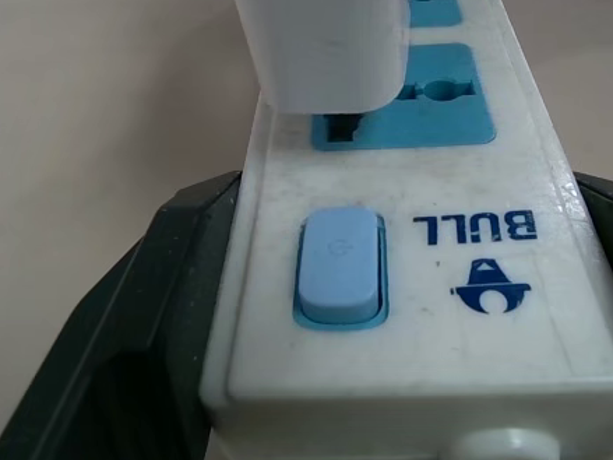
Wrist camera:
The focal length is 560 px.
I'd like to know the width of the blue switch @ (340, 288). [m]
0.011m
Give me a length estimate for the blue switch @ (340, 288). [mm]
17mm
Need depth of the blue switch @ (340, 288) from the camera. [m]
0.071m
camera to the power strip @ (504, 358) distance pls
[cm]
6.6cm
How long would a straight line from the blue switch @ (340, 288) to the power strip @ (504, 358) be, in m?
0.022m
